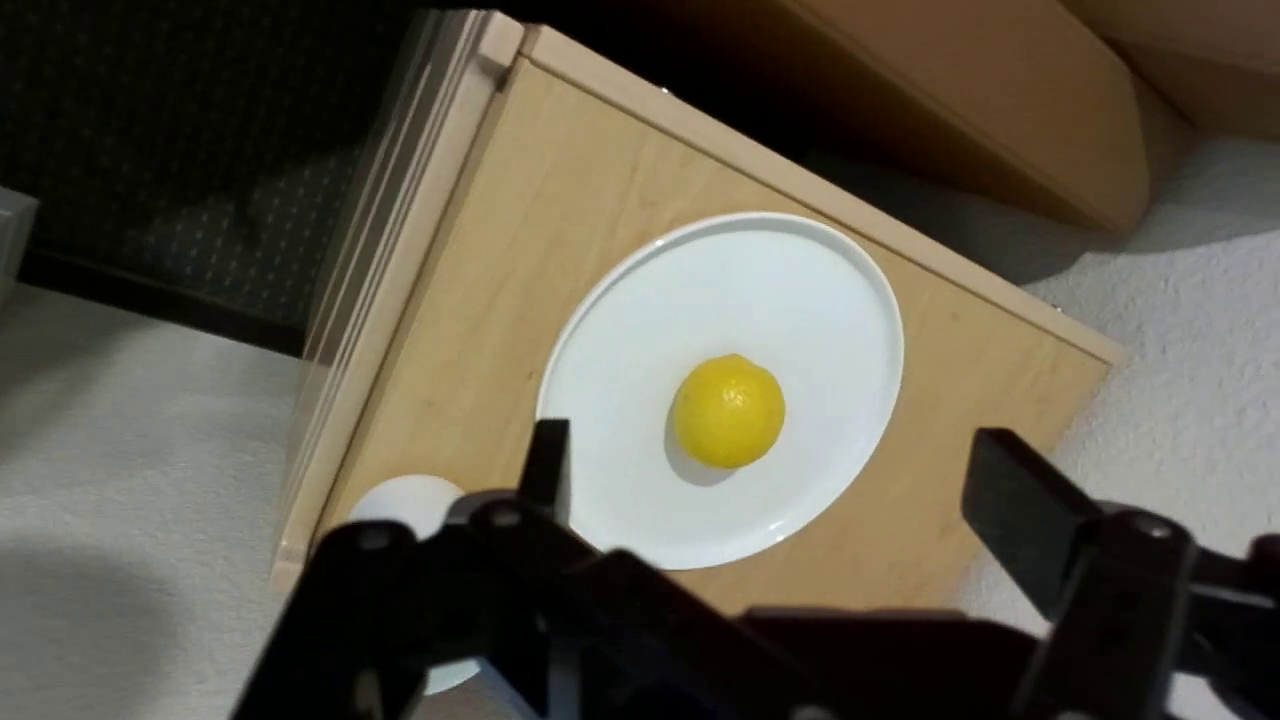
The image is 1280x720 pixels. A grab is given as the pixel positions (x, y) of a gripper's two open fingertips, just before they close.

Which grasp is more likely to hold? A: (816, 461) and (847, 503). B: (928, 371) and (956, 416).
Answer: A

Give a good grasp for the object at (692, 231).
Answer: [[852, 286], [884, 255]]

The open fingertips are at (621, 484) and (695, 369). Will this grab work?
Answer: No

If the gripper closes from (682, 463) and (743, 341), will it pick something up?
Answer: Yes

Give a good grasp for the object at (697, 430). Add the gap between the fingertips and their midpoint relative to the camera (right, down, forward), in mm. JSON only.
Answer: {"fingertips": [[683, 463], [759, 347]], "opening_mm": 89, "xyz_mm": [49, 28, 465]}

